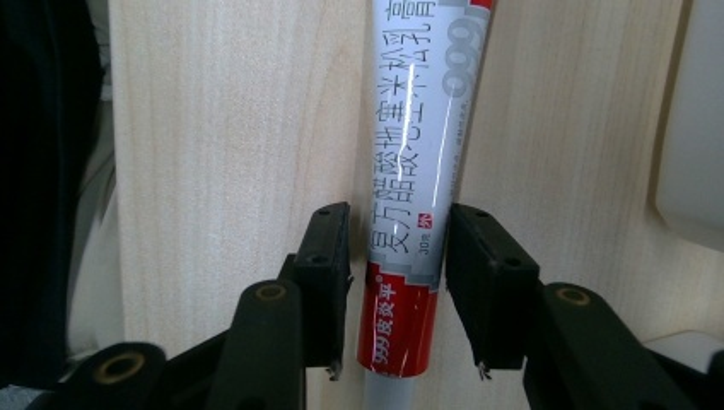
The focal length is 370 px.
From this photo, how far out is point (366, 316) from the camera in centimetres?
10.3

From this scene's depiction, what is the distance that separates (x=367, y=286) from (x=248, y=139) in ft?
0.184

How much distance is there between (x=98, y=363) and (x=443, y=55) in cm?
9.4

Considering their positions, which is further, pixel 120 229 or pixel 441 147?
pixel 120 229

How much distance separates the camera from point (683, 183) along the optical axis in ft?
0.316

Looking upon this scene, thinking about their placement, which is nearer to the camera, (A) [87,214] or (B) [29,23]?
(B) [29,23]

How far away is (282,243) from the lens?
4.61 inches

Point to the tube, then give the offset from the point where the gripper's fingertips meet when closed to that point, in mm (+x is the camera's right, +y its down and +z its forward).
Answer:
(414, 195), offset (5, -9, -16)

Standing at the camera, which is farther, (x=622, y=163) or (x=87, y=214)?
(x=87, y=214)

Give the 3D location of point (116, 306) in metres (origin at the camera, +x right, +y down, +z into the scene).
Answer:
(-0.134, 0.056, 0.202)

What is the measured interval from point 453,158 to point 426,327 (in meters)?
0.044

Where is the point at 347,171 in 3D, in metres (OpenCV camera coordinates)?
(-0.004, -0.010, 0.113)

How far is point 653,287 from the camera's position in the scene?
117 mm

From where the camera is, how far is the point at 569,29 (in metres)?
0.105

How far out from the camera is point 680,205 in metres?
0.098

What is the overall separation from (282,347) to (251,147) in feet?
0.240

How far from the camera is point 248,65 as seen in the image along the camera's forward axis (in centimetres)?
10.8

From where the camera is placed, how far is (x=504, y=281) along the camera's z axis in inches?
2.60
